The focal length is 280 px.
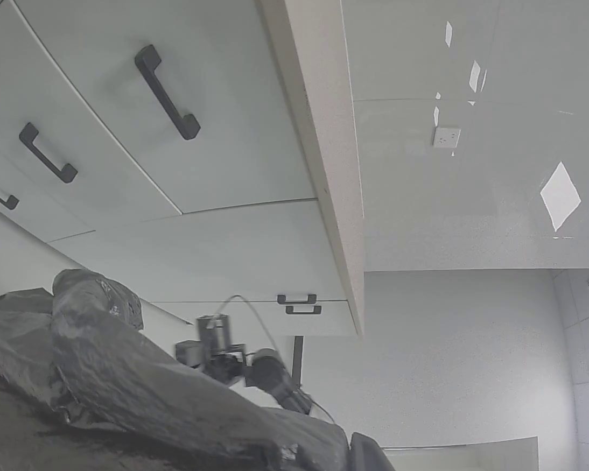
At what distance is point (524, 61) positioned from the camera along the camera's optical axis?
591mm

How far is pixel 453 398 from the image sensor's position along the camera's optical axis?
74.08 inches

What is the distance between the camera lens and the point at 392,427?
1913 millimetres

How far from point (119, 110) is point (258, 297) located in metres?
0.558

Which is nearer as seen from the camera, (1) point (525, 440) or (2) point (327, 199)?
(2) point (327, 199)

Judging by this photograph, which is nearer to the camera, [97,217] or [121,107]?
[121,107]

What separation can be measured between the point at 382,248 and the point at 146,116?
4.748ft

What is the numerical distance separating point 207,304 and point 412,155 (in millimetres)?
886

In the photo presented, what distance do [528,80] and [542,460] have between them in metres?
2.894

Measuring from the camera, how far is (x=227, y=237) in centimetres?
50.1

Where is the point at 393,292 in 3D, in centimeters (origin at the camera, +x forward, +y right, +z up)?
(254.0, 95.3, -52.9)

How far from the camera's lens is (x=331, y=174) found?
37.1 cm

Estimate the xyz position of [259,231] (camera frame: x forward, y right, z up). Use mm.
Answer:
(476, -58, 8)

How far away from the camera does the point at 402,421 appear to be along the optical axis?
1914 millimetres

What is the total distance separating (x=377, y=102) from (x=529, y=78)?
1.581 ft

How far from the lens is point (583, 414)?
128.7 centimetres

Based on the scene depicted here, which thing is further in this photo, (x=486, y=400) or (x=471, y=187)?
(x=486, y=400)

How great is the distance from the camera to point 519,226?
1.173 m

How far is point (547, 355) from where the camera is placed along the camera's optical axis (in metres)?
1.783

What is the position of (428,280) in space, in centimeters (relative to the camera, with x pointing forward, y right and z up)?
(250.1, 130.6, -41.2)

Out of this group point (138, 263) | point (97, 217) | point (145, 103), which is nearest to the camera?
point (145, 103)

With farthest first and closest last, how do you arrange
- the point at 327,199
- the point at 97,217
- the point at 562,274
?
1. the point at 562,274
2. the point at 97,217
3. the point at 327,199

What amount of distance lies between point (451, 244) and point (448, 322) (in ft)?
4.067
